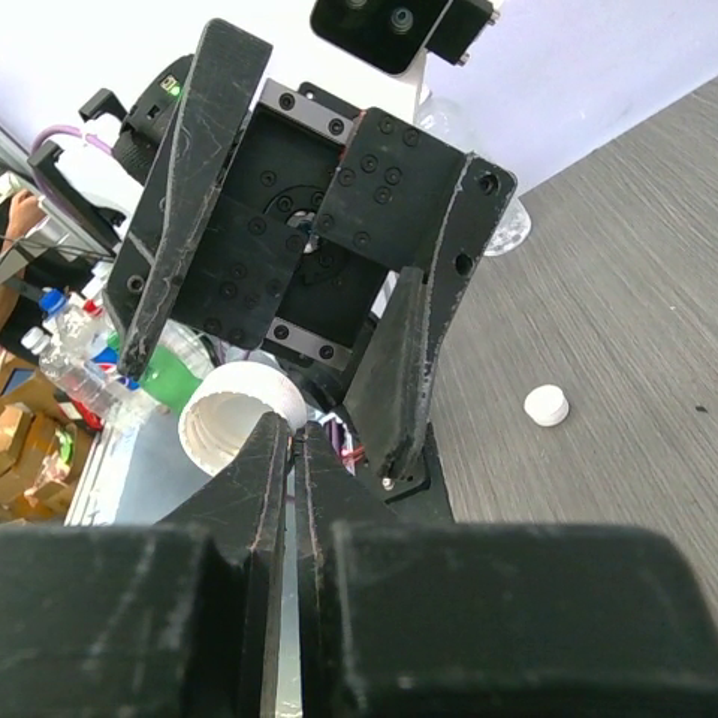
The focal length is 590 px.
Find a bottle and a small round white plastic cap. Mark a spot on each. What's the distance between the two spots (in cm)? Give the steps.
Bottle: at (84, 385), depth: about 85.8 cm
Small round white plastic cap: at (546, 404), depth: about 45.5 cm
Offset across the image: about 51.0 cm
Depth offset = 85.8 - 45.5 = 40.3 cm
Straight-line distance = sqrt(offset across the image^2 + depth offset^2) = sqrt(51.0^2 + 40.3^2) = 65.0 cm
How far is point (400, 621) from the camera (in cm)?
3.0
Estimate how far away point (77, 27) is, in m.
0.636
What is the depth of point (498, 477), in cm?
45.7
